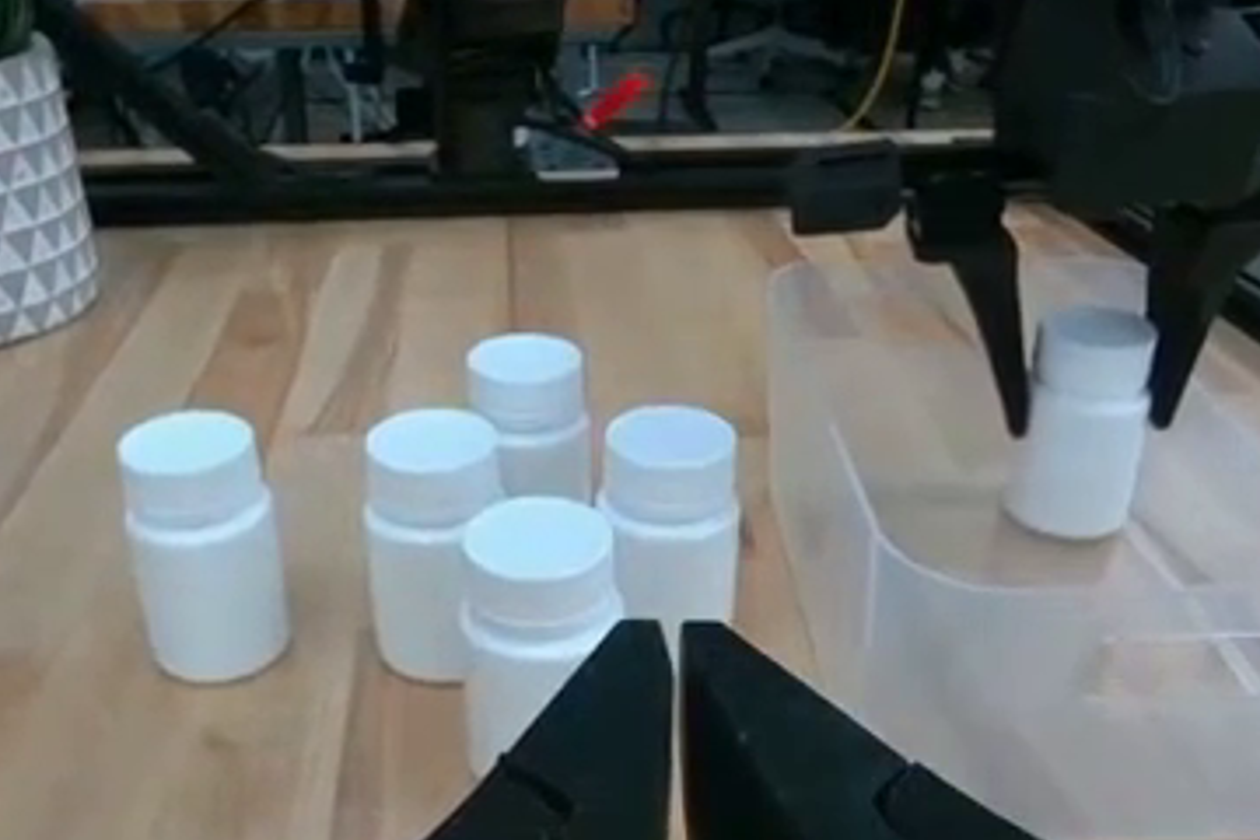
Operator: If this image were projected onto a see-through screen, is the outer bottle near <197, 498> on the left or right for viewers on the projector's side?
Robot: left
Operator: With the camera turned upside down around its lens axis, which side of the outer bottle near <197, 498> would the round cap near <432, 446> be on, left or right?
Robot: left
